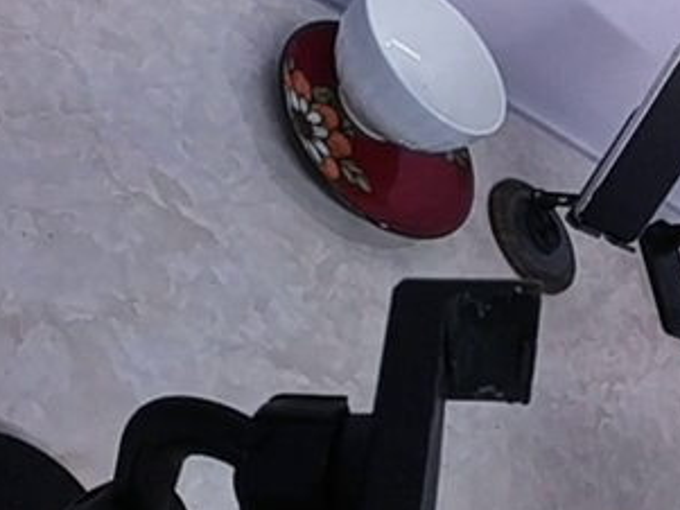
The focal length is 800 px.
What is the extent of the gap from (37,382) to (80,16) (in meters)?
0.202

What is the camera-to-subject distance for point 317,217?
0.448m

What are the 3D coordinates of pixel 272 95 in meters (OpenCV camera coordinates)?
(-0.041, -0.094, 0.468)

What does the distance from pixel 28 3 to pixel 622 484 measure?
487 millimetres

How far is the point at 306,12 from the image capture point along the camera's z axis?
0.528 metres

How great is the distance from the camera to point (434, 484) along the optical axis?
10.9 cm

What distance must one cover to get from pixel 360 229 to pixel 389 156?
0.196 ft

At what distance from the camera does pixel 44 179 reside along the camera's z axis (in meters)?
0.344

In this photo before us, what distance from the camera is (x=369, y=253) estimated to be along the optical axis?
0.463 meters

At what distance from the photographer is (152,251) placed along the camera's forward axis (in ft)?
1.201

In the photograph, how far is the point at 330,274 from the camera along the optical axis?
0.434 m

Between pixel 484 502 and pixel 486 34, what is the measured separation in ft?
1.207

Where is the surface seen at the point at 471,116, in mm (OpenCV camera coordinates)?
(81, -87, 489)

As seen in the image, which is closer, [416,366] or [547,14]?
[416,366]

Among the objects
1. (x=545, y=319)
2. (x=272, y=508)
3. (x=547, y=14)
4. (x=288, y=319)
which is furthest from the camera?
(x=547, y=14)

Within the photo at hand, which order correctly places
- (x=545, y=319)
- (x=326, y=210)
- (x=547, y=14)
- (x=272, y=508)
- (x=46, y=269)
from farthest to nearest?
(x=547, y=14) > (x=545, y=319) > (x=326, y=210) > (x=46, y=269) > (x=272, y=508)

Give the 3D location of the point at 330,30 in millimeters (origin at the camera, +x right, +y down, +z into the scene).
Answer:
(-7, -145, 504)

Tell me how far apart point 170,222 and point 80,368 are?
94 millimetres

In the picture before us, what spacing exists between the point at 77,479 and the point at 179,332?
0.293 feet

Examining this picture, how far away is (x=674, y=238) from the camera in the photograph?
2.348 ft

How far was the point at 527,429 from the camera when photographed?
48.5cm

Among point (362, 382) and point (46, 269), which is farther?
point (362, 382)

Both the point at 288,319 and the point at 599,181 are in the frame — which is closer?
the point at 288,319
